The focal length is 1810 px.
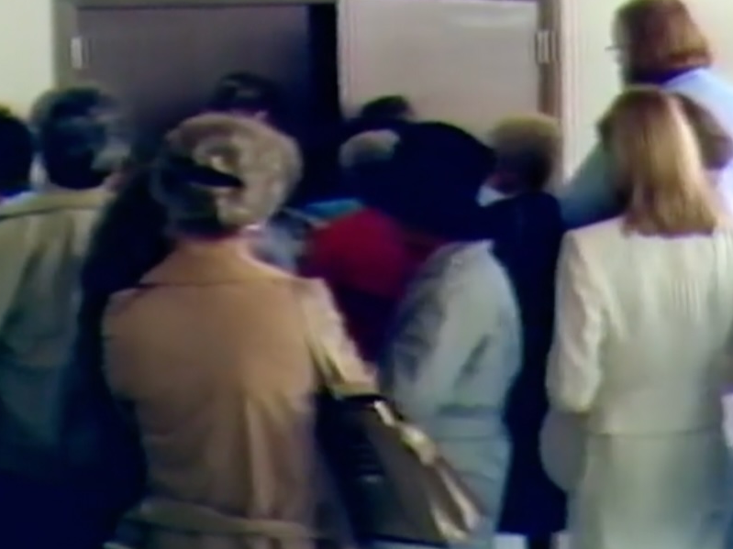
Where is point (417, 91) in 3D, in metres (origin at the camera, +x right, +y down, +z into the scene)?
(0.19, -0.68, 6.73)

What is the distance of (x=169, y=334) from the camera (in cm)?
304

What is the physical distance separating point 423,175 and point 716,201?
631 mm

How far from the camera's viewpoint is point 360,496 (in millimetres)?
3162

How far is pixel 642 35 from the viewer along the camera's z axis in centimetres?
441

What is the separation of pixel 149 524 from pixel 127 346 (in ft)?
1.08

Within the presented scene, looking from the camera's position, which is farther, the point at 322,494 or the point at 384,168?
the point at 384,168

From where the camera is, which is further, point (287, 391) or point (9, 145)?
point (9, 145)

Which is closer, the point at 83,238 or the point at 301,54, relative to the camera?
the point at 83,238

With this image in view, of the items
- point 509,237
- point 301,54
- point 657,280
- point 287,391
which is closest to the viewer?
point 287,391

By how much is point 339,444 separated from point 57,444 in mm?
1025

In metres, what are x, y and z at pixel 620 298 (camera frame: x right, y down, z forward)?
(0.52, 0.05, 3.70)

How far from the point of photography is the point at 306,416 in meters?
3.06

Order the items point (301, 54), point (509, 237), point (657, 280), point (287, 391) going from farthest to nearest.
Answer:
point (301, 54) → point (509, 237) → point (657, 280) → point (287, 391)

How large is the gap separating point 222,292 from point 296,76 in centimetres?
403

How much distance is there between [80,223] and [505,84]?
3184 millimetres

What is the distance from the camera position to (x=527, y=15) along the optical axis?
21.9ft

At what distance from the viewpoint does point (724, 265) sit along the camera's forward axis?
12.2 feet

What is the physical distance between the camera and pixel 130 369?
10.1 ft

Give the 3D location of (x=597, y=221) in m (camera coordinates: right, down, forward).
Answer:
(0.53, -0.12, 4.16)

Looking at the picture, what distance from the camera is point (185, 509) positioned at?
10.2 feet

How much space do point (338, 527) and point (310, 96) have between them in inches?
158

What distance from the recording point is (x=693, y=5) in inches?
265
